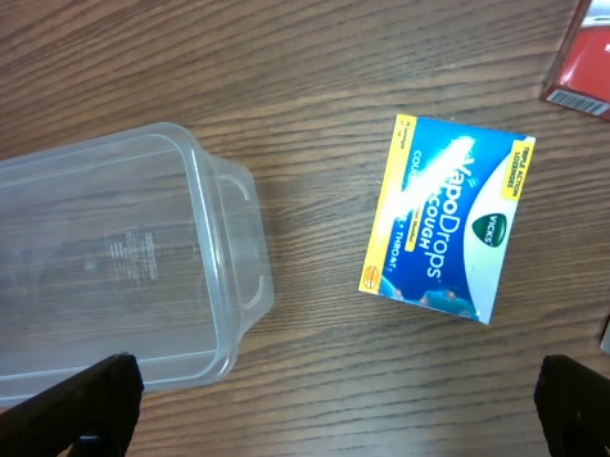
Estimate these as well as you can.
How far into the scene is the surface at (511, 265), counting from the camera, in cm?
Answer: 26 cm.
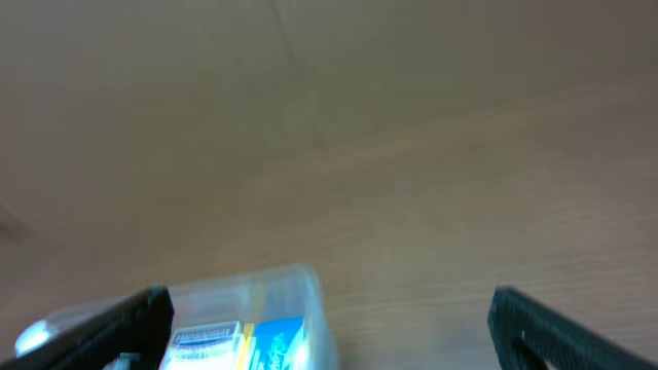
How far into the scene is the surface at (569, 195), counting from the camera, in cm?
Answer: 41 cm.
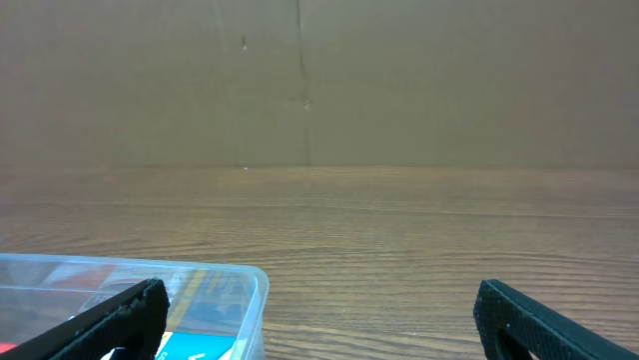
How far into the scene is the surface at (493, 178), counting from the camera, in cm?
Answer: 56 cm.
